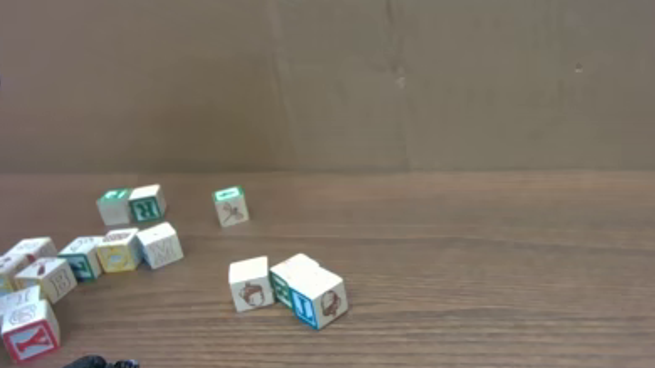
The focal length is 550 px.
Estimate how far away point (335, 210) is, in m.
0.58
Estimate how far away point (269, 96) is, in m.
0.67
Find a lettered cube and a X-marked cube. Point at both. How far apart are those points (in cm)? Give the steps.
Lettered cube: at (79, 251), depth ≈ 50.1 cm
X-marked cube: at (229, 199), depth ≈ 56.7 cm
Gap across the image ≈ 12.7 cm
Depth gap = 56.7 - 50.1 = 6.6 cm
Straight-line distance = √(gap across the image² + depth gap²) = √(12.7² + 6.6²) = 14.3 cm
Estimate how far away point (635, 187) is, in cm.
55.6
